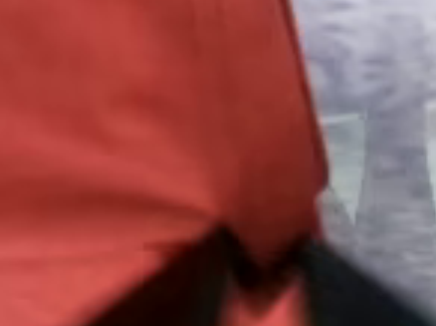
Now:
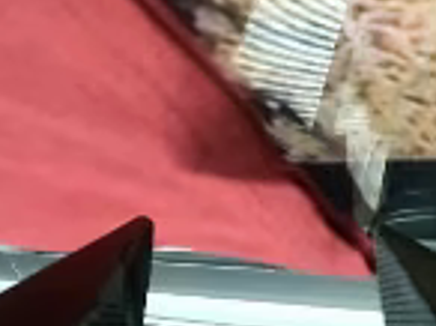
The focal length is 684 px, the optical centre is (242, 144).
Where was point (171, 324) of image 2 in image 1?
out of view
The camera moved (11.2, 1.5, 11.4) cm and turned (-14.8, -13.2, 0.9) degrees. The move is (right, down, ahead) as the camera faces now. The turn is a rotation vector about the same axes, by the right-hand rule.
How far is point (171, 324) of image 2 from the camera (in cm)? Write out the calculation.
Same point in image 1: out of view, so can't triangulate
Depth ≈ 32.5 cm
